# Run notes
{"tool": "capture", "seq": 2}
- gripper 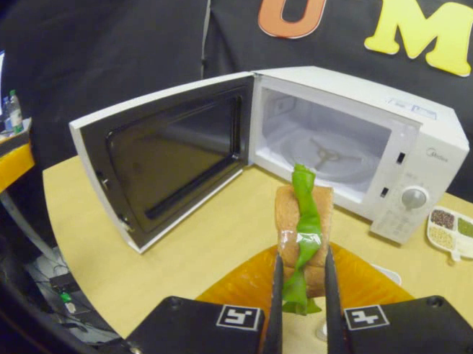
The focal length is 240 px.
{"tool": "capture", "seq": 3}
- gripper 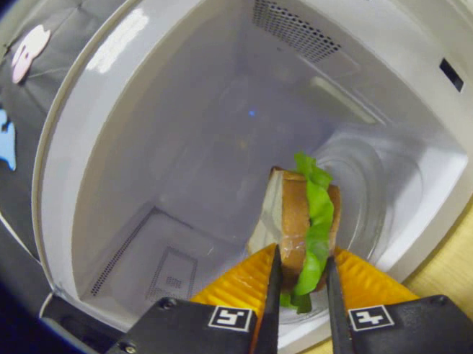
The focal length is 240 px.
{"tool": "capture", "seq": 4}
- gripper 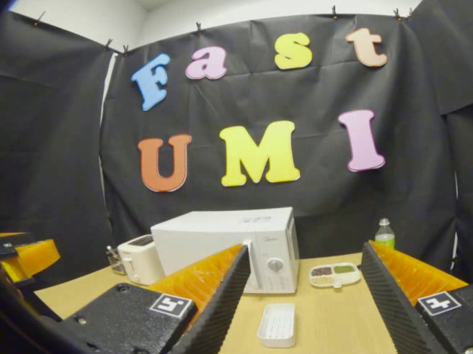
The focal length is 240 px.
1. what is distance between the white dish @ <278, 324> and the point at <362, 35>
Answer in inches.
56.1
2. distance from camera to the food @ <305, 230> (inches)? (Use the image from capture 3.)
4.7
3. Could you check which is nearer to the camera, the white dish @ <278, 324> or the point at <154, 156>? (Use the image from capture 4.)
white dish @ <278, 324>
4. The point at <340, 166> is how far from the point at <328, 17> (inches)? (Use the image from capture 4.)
38.6
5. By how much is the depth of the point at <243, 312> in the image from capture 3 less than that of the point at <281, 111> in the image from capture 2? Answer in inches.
18.9
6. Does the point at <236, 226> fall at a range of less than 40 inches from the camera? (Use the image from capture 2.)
yep
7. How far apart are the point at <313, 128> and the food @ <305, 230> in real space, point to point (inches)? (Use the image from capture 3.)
10.0
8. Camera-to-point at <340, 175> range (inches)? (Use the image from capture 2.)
18.5
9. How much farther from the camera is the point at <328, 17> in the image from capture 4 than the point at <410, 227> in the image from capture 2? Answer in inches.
24.1
